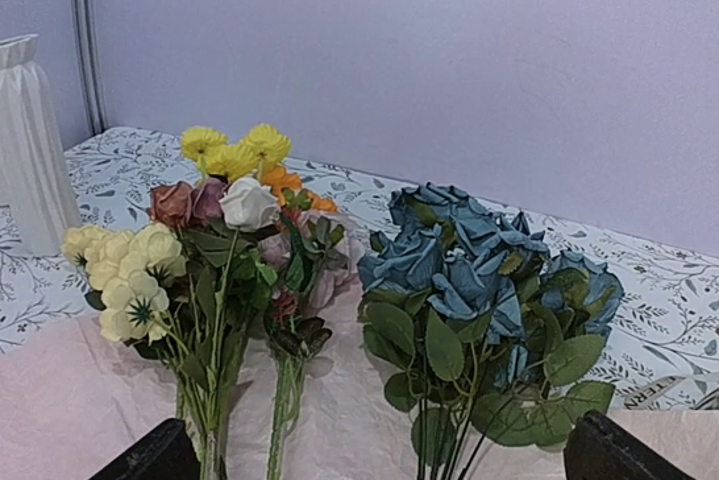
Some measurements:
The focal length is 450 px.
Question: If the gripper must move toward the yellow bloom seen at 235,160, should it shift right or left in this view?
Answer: left

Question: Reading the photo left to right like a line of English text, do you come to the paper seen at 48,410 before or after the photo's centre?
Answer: before

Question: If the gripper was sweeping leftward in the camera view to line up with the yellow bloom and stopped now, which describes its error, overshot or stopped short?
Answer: stopped short

